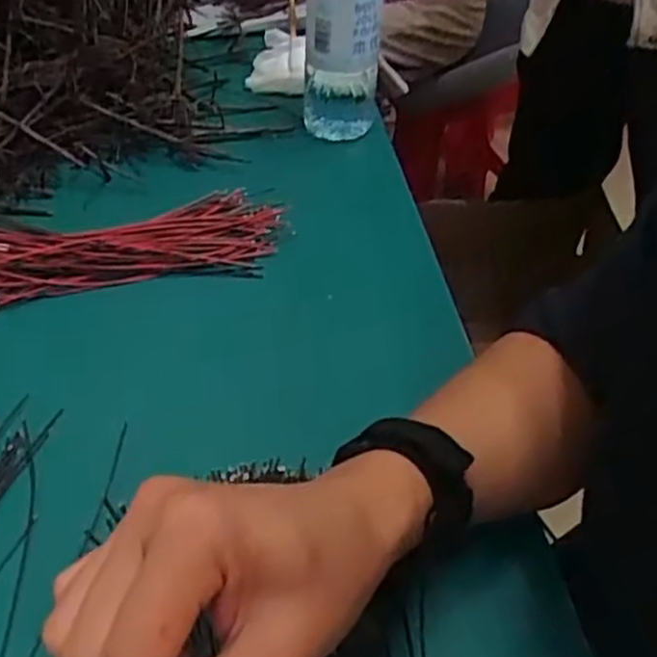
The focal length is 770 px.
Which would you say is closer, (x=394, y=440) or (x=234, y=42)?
(x=394, y=440)

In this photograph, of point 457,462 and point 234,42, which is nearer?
point 457,462

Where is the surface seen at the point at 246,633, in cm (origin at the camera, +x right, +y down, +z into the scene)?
(-2.6, 9.3, 24.2)

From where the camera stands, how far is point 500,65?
1527 millimetres

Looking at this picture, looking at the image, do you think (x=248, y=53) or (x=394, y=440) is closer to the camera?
(x=394, y=440)

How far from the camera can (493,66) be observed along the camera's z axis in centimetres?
152.3

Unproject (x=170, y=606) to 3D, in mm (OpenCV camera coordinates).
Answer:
(-46, 80, 227)

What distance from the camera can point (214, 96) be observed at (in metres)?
0.754

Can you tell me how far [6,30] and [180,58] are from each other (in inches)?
6.87

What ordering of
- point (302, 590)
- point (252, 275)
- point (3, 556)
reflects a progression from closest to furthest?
point (302, 590) < point (3, 556) < point (252, 275)

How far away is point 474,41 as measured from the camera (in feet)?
4.801

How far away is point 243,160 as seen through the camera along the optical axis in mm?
664

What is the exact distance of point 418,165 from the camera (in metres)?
1.614

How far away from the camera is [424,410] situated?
0.396 metres

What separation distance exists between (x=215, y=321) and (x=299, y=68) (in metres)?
0.380

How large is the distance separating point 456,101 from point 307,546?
1.386 m

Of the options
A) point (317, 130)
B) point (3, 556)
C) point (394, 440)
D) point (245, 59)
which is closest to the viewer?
point (394, 440)

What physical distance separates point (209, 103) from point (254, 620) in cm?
58.7

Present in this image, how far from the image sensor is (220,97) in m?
0.755

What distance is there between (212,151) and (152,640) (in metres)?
0.523

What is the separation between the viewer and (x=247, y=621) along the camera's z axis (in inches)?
9.60

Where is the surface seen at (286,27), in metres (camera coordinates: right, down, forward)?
(-0.049, -0.356, 0.891)

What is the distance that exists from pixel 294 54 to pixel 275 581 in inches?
27.64
